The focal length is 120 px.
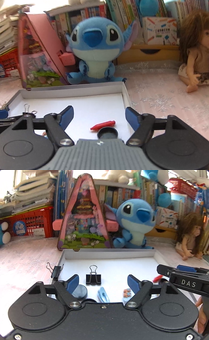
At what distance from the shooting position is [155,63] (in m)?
0.37

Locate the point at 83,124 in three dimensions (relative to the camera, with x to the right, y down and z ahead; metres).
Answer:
(-0.039, 0.075, 0.213)

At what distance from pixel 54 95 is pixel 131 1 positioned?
41.0cm

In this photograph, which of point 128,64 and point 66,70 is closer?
point 66,70

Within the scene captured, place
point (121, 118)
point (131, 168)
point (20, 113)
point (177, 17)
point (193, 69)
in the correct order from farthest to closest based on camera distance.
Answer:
point (177, 17), point (193, 69), point (20, 113), point (121, 118), point (131, 168)

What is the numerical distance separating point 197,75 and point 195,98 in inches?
2.38

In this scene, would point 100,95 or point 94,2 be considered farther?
point 94,2

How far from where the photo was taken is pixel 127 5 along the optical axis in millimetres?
354

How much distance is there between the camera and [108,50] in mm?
274

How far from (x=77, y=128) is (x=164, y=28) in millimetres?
393

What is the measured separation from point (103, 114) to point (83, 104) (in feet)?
0.19

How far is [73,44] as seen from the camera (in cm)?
28.5

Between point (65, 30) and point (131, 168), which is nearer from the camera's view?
point (131, 168)

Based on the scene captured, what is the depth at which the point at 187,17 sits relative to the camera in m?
0.23

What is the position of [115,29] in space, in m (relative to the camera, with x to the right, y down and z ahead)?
(0.030, -0.139, 0.272)

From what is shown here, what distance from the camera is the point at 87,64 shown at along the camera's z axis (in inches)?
12.04

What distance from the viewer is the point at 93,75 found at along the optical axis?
1.001 ft

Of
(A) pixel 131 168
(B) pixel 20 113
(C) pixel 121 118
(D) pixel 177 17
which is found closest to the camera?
(A) pixel 131 168

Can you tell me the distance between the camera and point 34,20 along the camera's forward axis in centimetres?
24.7

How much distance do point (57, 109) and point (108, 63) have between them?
175 millimetres

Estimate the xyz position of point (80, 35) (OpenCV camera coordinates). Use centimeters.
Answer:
(-5.8, -11.9, 26.3)

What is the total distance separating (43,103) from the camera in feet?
0.89

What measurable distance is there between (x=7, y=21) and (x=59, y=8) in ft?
0.75
